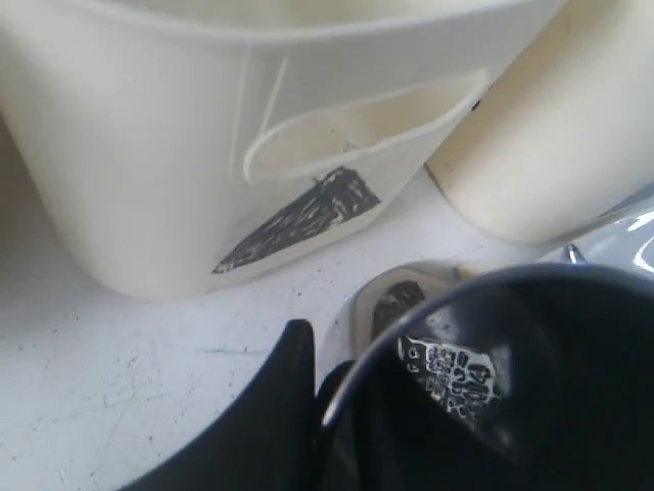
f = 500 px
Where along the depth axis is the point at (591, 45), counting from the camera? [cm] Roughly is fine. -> 18 cm.
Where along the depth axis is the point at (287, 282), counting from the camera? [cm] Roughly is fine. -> 23 cm.
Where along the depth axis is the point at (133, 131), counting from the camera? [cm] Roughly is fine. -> 10 cm.
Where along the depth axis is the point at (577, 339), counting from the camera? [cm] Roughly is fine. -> 15 cm.
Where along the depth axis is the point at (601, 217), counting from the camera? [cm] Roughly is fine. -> 26 cm.
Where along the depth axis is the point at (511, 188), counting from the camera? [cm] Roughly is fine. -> 24 cm.
